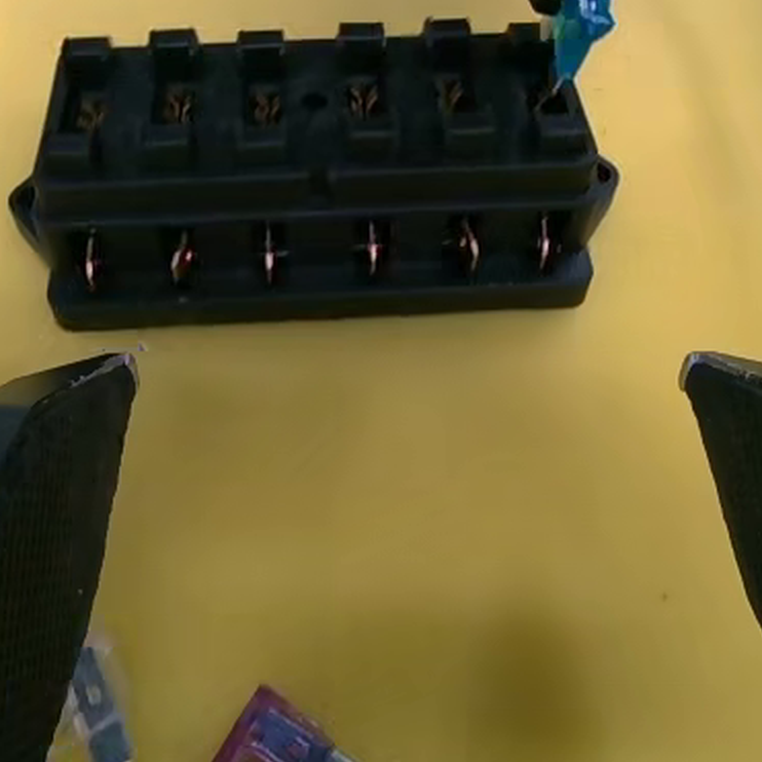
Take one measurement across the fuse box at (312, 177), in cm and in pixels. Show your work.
True size ≈ 5.0 cm
Opposite edges: (306, 39), (320, 318)
Size in pixels = sqrt((320 - 306)^2 + (318 - 39)^2) = 279 px
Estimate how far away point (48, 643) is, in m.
0.075
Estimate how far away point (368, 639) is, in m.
0.113
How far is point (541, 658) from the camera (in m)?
0.110
